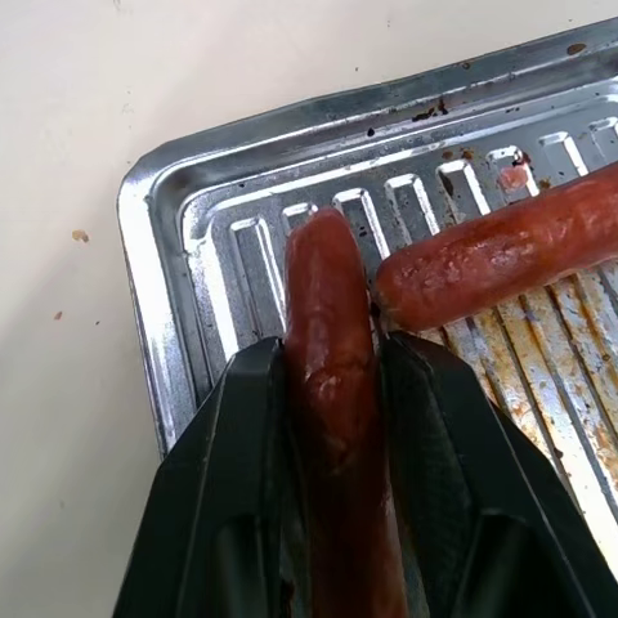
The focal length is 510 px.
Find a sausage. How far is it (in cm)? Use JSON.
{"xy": [480, 263], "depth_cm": 9.7}
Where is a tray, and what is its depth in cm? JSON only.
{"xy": [607, 363], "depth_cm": 10.5}
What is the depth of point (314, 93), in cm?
13.0
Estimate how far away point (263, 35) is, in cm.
13.8
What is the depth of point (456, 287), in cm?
9.7
